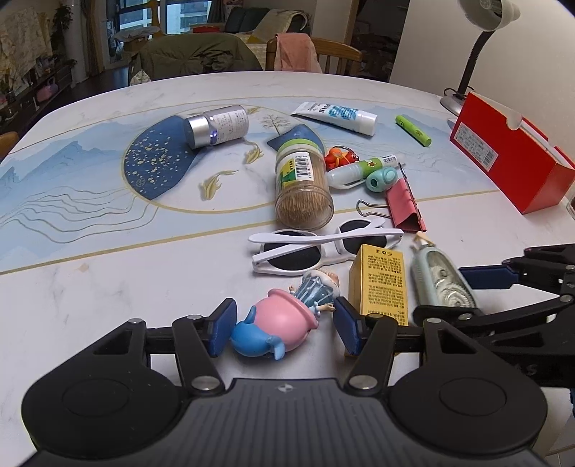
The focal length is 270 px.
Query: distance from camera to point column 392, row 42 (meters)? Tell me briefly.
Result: Roughly 3.216m.
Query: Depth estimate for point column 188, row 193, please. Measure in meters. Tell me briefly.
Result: Approximately 0.245m.
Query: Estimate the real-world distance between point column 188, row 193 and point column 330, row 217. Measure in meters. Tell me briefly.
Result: 0.135m or so.
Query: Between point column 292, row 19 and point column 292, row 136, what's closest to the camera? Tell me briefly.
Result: That's point column 292, row 136.
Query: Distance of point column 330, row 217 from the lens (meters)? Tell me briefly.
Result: Roughly 0.217m from the viewpoint.
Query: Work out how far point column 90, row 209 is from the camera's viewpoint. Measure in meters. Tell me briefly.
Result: I'd say 0.219m.
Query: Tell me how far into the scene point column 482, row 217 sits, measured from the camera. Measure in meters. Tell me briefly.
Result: That's 0.279m.
